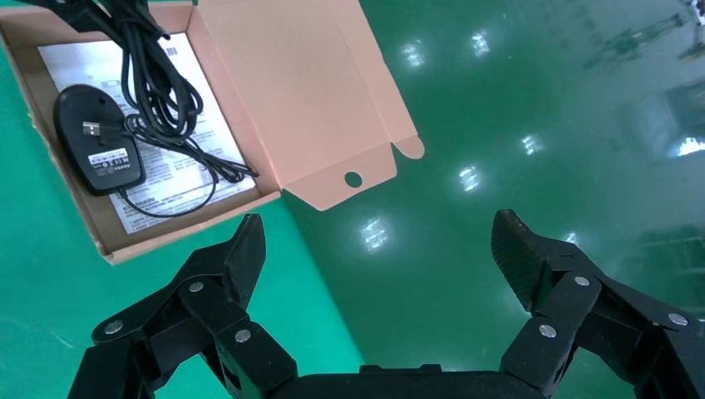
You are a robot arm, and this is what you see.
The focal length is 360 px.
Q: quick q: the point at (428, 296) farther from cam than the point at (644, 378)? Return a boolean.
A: True
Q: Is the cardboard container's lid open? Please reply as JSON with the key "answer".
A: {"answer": "yes"}
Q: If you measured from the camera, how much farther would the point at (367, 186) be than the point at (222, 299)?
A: 376 millimetres behind.
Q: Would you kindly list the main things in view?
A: Open cardboard box, black mouse, black cables, printed paper, black gripper
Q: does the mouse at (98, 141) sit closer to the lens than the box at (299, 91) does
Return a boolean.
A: True
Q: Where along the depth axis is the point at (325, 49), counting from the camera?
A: Roughly 471 millimetres.
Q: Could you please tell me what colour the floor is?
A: Shiny green
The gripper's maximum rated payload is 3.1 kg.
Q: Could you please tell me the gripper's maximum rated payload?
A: The gripper's maximum rated payload is 3.1 kg.
